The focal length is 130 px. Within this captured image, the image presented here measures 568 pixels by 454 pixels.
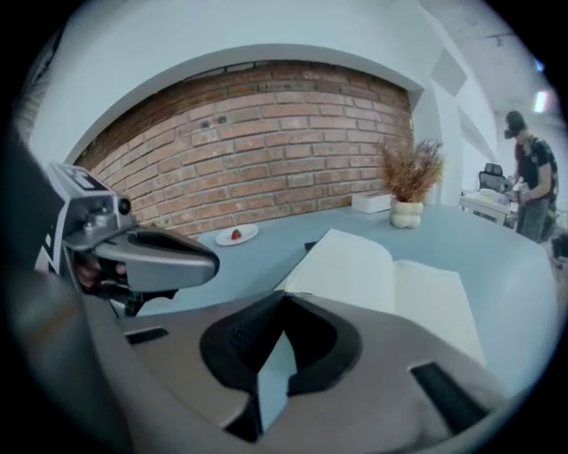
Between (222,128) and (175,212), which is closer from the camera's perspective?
(222,128)

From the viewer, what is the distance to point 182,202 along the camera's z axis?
1.630 ft

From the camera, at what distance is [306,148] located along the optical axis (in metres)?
0.504

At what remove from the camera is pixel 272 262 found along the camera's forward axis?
0.995 feet

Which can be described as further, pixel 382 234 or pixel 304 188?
pixel 304 188

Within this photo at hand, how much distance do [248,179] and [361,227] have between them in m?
0.453

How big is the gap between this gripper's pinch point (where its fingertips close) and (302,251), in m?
0.226

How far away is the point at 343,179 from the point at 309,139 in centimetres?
23.7

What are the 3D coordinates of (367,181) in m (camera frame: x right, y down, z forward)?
(0.418, -0.223, 0.591)

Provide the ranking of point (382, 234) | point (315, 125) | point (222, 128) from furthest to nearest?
point (315, 125) > point (222, 128) > point (382, 234)

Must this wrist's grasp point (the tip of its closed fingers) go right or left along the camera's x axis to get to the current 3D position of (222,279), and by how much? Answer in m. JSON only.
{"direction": "left", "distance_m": 0.129}

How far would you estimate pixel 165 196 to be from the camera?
473 millimetres

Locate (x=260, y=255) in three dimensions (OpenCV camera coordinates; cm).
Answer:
(-6.1, 7.7, 33.3)

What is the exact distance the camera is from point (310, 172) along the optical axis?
0.542m

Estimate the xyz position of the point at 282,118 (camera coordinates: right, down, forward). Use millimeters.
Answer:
(-8, -428, 448)

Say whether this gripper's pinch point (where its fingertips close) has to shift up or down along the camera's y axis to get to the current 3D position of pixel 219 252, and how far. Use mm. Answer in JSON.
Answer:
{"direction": "down", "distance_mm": 27}

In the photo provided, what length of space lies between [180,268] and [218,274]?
222mm

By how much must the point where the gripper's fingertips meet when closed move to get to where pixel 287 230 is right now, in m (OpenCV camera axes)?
(0.019, -0.035, 0.343)

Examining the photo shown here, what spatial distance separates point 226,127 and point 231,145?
0.080 metres

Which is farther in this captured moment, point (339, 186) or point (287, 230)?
point (339, 186)

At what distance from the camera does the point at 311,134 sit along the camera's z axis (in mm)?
485

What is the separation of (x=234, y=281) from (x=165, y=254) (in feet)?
0.645

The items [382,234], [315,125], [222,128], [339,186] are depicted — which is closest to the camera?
[382,234]

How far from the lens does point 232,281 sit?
25.8 cm

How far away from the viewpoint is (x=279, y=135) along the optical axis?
18.55 inches

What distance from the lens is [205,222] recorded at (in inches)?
21.36

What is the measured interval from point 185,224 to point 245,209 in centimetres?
29.1
